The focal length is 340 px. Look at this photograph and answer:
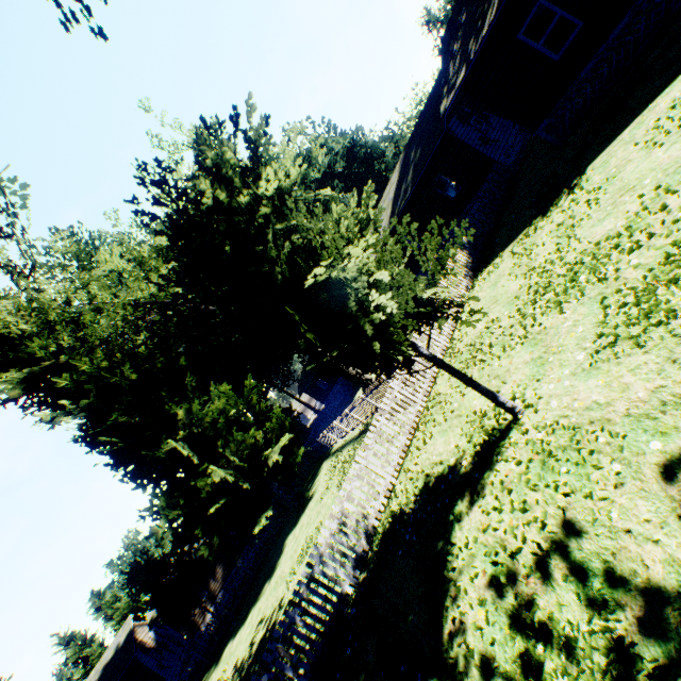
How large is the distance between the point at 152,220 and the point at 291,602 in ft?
26.6

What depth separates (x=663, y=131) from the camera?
21.6 ft

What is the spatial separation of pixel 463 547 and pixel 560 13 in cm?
1540

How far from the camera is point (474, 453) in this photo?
21.2 ft

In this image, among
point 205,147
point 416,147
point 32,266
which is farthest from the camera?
point 416,147

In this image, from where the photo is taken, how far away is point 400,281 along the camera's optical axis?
4.60m

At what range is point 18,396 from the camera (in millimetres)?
19438

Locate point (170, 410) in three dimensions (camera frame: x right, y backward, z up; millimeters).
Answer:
(-10249, -20562, -4209)

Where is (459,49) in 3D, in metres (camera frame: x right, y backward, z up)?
(4.56, -13.09, 11.18)

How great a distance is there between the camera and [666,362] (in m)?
3.89

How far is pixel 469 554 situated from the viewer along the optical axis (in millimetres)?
5043

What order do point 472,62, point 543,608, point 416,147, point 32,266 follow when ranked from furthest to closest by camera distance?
point 416,147 > point 32,266 > point 472,62 > point 543,608

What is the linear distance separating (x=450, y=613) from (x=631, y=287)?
5.37m

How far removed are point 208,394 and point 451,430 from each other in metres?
19.5

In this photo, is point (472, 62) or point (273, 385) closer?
point (472, 62)

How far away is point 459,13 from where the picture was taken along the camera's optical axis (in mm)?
14414

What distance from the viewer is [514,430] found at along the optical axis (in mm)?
5719

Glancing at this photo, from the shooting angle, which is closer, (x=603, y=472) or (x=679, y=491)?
(x=679, y=491)

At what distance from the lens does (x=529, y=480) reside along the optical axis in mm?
4742

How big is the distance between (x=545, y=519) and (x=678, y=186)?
18.0ft

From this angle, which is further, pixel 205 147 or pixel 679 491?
pixel 205 147

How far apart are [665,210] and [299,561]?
1579cm

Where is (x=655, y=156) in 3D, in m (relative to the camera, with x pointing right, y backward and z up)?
(5.94, -6.41, 3.46)
